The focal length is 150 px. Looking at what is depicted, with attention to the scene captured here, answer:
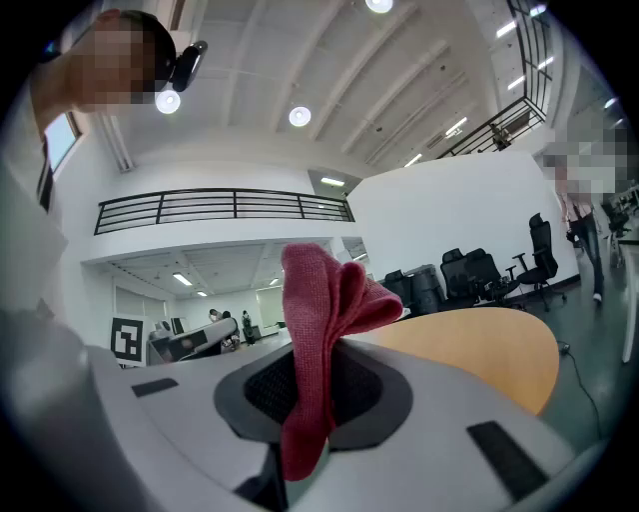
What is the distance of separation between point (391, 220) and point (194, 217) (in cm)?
419.2

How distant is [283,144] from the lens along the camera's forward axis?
409.1 cm

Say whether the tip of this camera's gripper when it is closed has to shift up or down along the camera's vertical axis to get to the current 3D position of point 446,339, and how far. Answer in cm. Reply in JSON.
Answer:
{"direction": "down", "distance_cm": 29.2}

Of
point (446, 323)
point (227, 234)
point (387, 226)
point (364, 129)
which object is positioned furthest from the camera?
point (364, 129)

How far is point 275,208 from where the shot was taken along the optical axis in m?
3.347

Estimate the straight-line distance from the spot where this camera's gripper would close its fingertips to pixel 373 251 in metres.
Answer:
3.929

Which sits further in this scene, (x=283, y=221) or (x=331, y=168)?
(x=331, y=168)

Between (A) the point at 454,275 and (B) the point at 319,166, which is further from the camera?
(B) the point at 319,166

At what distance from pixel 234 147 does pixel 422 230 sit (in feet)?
16.876

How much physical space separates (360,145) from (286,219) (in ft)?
16.957

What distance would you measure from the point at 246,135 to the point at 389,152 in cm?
608.3

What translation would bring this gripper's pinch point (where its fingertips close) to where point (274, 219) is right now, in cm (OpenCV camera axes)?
(-84.2, -95.4, 290.2)

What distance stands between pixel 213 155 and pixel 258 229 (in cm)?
266.5

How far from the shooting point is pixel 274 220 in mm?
3001

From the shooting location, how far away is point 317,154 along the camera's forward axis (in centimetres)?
465.8

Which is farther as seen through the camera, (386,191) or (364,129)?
(364,129)

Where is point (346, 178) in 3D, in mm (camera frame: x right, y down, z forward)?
(1249, -3331, 5448)

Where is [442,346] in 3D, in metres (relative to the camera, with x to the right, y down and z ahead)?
(0.537, 0.350, 0.478)

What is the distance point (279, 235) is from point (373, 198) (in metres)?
2.528

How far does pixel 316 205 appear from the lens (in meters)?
4.057

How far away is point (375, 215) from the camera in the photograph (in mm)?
3540

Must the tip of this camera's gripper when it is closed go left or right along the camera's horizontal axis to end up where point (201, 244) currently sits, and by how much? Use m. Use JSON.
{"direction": "left", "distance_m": 2.014}

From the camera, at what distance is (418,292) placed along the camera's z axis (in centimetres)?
217.0

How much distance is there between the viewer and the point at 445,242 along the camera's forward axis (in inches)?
90.06

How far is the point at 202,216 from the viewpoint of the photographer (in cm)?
251.7

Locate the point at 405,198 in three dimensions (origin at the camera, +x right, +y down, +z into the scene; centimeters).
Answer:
(196.2, -140.0, 285.4)

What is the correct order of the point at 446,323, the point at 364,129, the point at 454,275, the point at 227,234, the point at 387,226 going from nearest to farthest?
1. the point at 446,323
2. the point at 454,275
3. the point at 227,234
4. the point at 387,226
5. the point at 364,129
